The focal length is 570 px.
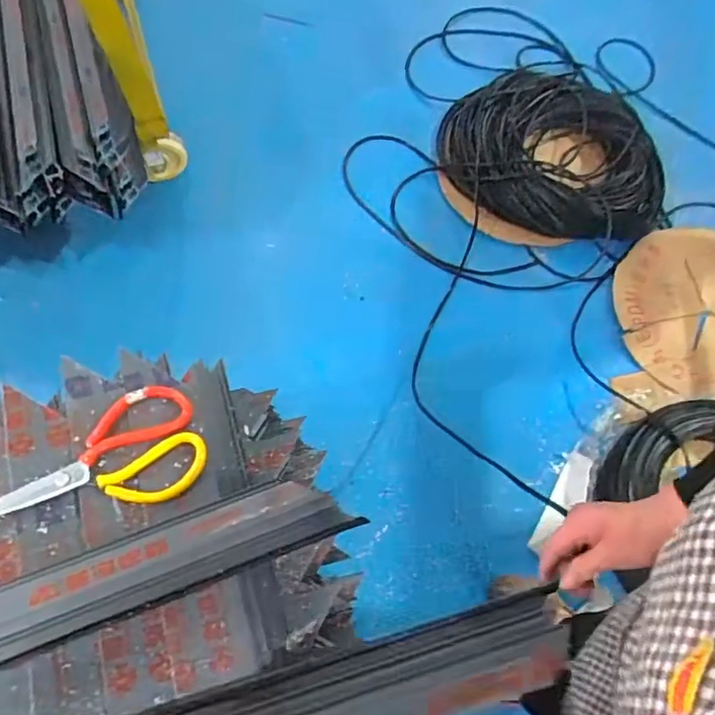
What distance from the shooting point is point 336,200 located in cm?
146.8

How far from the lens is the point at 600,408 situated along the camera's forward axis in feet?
4.286

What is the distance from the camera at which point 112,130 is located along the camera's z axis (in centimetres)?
105.8

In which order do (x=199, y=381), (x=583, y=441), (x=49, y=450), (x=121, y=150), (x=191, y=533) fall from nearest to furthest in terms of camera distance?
(x=191, y=533) → (x=49, y=450) → (x=199, y=381) → (x=121, y=150) → (x=583, y=441)

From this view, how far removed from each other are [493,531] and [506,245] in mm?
694

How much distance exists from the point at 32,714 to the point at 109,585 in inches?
5.28

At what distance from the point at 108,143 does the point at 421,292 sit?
0.743m

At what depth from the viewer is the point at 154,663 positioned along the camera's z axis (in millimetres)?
499

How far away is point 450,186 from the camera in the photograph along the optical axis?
150.0cm

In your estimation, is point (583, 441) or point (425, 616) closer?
point (425, 616)

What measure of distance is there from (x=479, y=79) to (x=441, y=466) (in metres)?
1.135

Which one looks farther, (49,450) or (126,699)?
(49,450)

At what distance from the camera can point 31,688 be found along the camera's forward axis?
495mm

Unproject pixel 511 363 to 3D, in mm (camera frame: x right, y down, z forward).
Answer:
(368, 13, 1368)

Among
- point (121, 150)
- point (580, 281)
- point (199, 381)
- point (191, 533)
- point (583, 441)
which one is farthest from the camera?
point (580, 281)

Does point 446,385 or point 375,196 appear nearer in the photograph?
point 446,385

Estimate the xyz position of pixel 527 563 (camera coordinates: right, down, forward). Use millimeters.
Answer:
(341, 414, 1154)

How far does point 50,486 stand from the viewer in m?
0.542

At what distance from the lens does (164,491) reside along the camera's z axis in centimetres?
55.0

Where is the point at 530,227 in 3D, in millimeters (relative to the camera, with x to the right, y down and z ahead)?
(434, -327, 1445)

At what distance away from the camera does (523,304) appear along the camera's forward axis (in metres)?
1.415

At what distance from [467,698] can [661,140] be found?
161.3 centimetres

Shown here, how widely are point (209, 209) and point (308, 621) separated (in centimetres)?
122.2
